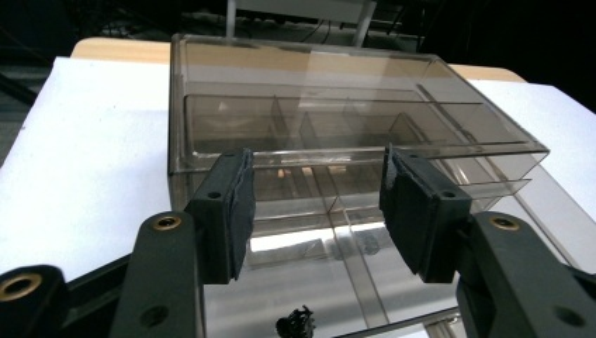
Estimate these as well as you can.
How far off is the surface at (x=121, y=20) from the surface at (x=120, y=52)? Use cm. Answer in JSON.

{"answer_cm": 156.7}

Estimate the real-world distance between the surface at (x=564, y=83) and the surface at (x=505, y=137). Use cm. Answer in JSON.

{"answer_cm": 112.0}

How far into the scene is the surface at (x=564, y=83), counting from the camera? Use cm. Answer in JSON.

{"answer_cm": 101.1}

